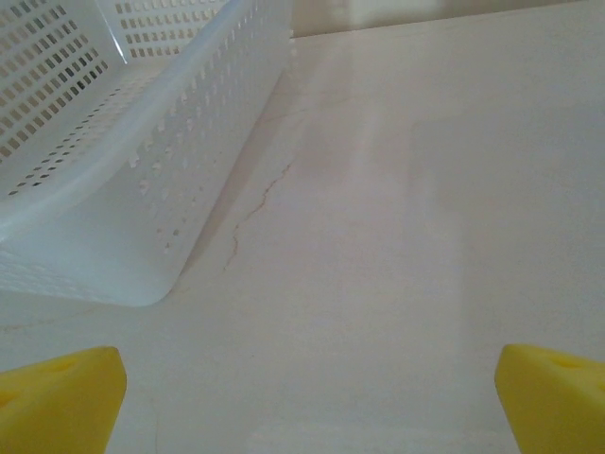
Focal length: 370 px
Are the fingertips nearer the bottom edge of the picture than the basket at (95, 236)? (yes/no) Yes
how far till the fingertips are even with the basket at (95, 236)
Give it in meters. 0.046
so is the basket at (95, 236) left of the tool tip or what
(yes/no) Yes
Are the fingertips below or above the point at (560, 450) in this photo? Above
